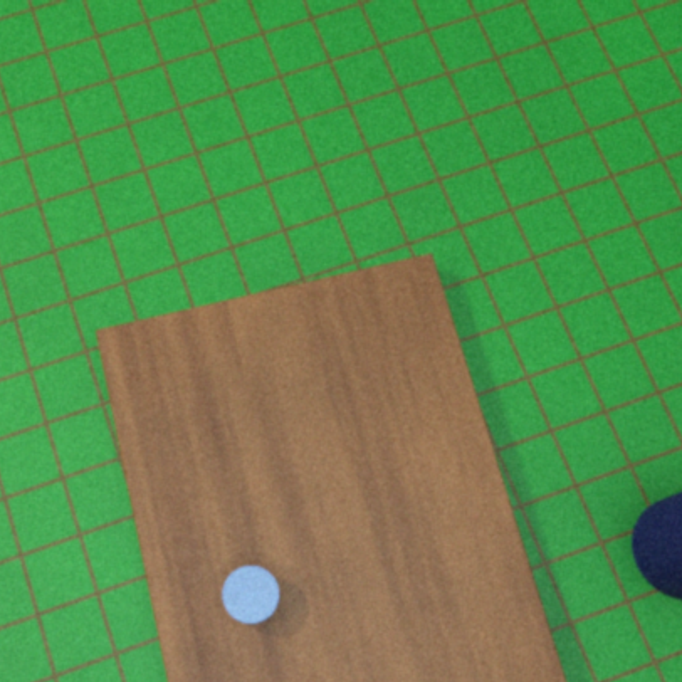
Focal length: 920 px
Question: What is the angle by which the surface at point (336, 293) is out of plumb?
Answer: About 90 deg.

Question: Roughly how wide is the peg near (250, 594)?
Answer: About 1.7 centimetres.

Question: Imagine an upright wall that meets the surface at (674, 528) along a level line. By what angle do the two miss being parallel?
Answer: About 0 deg.

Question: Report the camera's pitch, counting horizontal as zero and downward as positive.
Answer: About 71 deg.

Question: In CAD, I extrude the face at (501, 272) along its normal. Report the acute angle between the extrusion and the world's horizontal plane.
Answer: About 90 deg.

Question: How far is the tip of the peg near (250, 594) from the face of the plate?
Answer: About 1.0 centimetres.

